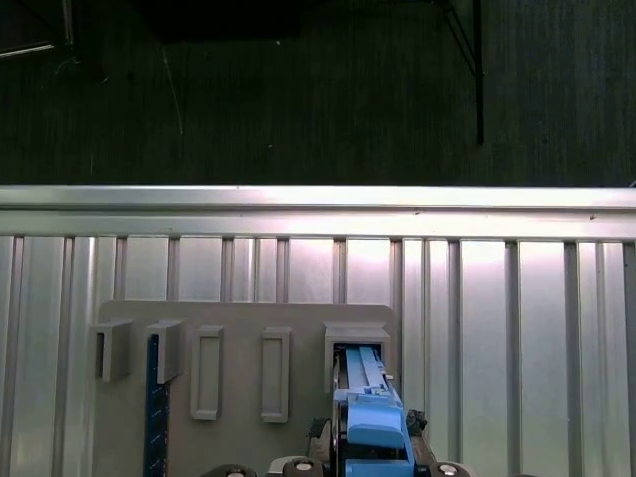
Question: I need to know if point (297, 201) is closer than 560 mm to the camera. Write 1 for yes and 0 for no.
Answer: 1

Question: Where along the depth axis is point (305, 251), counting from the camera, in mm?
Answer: 277

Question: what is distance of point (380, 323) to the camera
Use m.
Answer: 0.265

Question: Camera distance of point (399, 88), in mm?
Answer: 1032

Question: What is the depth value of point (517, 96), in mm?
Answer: 1011

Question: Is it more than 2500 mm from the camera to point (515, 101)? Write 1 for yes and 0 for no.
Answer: 0

